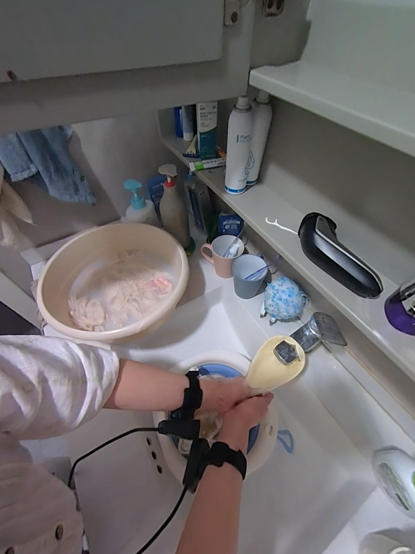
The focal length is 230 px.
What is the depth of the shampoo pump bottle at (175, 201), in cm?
66.6
